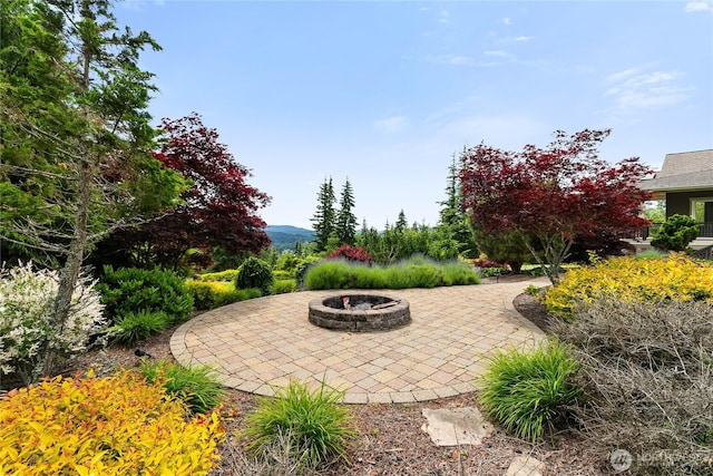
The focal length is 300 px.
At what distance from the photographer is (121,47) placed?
2.93 m

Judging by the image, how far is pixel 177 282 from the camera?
511 centimetres

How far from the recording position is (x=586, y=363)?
93.7 inches

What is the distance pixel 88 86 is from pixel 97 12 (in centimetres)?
75

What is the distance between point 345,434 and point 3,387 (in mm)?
3488

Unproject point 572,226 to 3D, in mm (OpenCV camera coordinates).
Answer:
(3975, -205, 5586)

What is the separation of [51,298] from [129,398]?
2.37 meters

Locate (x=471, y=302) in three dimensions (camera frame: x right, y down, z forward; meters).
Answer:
(2.49, 1.40, 6.55)

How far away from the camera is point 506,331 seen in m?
4.61

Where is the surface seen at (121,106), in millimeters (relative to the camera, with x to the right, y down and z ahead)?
(-2049, -1149, 2646)

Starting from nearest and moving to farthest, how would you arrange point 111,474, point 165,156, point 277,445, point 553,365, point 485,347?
point 111,474
point 277,445
point 553,365
point 485,347
point 165,156

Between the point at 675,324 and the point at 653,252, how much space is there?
11.9 metres

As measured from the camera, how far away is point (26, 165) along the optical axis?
8.75 feet

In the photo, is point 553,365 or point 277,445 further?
point 553,365

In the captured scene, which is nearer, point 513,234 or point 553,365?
point 553,365

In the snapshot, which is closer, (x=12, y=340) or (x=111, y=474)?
(x=111, y=474)

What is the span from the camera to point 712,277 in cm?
438

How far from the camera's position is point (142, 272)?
193 inches

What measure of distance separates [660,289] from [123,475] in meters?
5.19

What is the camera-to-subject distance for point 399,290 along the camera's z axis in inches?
319

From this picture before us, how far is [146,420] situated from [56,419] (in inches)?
17.6

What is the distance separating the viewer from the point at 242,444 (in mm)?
2070

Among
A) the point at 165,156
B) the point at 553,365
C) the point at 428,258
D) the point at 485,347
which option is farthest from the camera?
the point at 428,258
